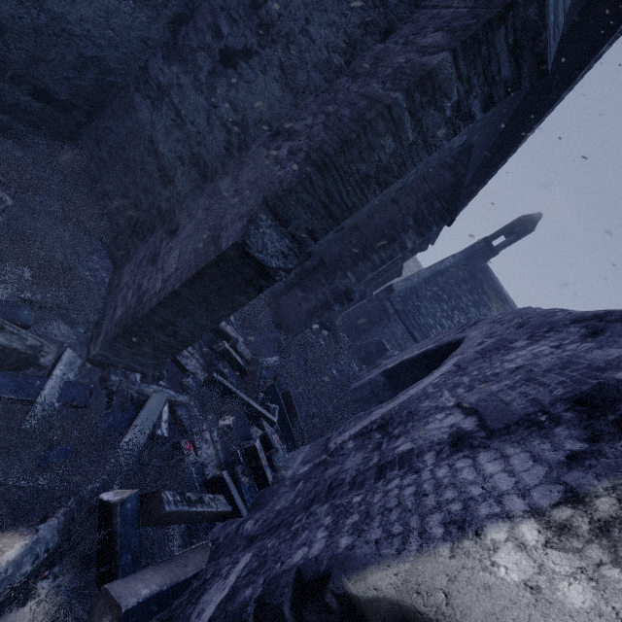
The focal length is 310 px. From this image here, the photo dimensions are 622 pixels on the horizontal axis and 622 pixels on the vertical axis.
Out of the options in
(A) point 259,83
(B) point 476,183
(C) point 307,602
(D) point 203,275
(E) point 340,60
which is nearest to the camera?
(C) point 307,602

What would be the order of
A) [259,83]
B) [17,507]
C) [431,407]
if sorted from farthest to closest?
[259,83], [431,407], [17,507]

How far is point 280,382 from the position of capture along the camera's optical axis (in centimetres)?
554

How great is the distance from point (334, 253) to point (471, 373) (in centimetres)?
507

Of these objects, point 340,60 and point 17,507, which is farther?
point 340,60

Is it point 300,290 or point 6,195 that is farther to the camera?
point 300,290

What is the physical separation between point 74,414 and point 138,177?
125 inches

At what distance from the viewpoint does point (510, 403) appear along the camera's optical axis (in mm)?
2213

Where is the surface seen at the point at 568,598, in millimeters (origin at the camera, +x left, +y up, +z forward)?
(-726, -811, 878)

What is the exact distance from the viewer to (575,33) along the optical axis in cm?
453

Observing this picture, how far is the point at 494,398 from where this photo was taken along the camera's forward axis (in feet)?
8.03

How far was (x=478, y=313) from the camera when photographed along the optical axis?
17891 millimetres

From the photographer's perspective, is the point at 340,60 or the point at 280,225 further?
the point at 340,60

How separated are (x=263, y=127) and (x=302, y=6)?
1.39 meters

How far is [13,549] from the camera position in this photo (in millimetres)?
1755

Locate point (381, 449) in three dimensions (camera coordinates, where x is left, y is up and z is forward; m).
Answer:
(-0.69, -1.36, 3.05)

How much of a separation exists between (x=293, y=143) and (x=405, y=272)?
42.9 meters

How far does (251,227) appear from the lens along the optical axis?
2.70 meters

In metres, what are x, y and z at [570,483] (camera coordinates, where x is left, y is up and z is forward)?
(-1.05, -0.70, 1.26)

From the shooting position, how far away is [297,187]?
272cm

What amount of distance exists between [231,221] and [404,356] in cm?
798

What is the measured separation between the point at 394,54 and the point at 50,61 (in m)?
3.83

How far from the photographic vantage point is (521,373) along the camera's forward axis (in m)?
2.64
